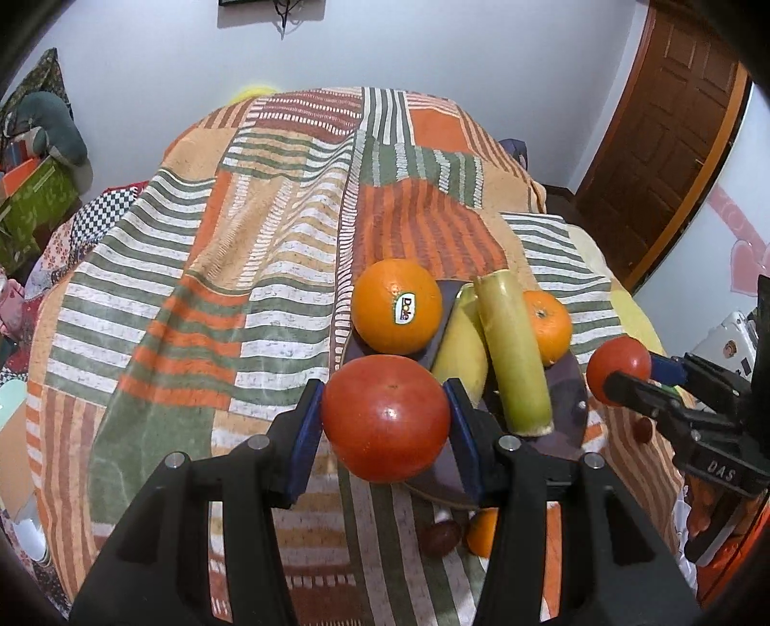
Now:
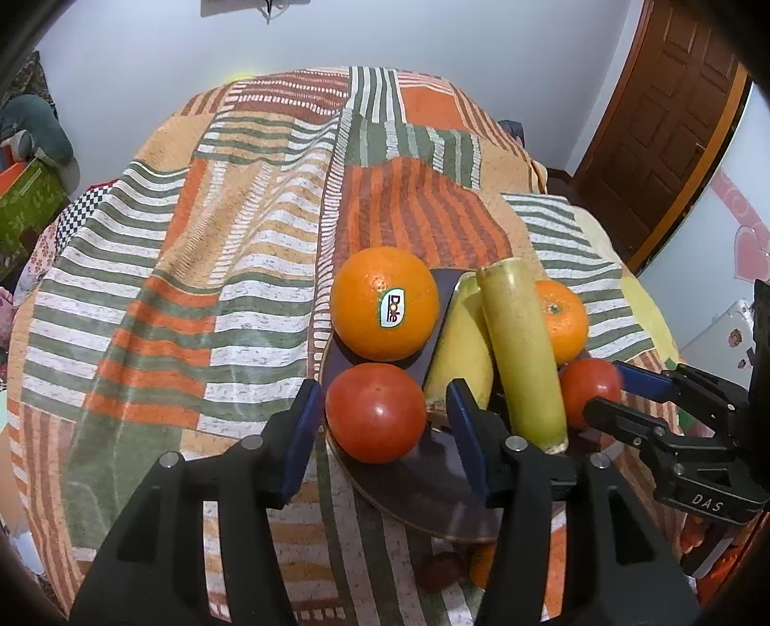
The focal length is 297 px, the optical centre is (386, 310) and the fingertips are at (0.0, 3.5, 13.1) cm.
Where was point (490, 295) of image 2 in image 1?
[485, 300]
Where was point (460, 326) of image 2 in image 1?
[460, 328]
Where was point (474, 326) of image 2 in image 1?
[472, 328]
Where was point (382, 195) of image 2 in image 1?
[393, 213]
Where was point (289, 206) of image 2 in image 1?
[311, 220]
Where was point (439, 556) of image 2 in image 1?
[440, 524]
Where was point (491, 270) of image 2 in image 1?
[486, 279]
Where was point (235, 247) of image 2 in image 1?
[261, 255]
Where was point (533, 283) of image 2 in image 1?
[522, 291]
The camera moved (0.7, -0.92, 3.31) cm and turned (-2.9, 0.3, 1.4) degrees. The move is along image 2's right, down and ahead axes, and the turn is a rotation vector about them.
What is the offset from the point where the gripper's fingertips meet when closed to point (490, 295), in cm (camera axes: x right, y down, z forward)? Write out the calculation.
Match in image 1: (485, 300)
Lens distortion: small
Corrected for the turn = (485, 300) rotated by (2.9, -0.3, -1.4) degrees = (483, 283)
Shift in y = 283 - 295 = -12 px
Pixels from centre = 283 - 310 = -27 px
Depth = (focal length * move down - pixels from centre * move ahead) / shift = (297 * (-0.92) - (-27) * 3.31) / (-12) = (-273.24 - (-89.37)) / (-12) = -183.87 / (-12) = 15.3 cm
Right of the camera ~ 5.6 cm
Down from the camera ~ -0.8 cm
From the fingertips = (right, down, depth) - fingertips = (5.6, -0.8, 15.3) - (0.0, 3.5, 13.1) = (5.6, -4.3, 2.2) cm
Would the fingertips close on that exact spot? no
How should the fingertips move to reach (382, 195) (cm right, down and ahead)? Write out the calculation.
Match in image 1: (393, 213)
Lens distortion: small
Corrected for the turn = (393, 213) rotated by (2.9, -0.3, -1.4) degrees = (389, 196)
Shift in x = 389 - 382 = 7 px, too small to triangulate
Estimated depth ~ 27.0 cm
Right of the camera ~ -0.4 cm
Down from the camera ~ -11.0 cm
From the fingertips = (right, down, depth) - fingertips = (-0.4, -11.0, 27.0) - (0.0, 3.5, 13.1) = (-0.4, -14.5, 13.9) cm
Would the fingertips close on that exact spot? no
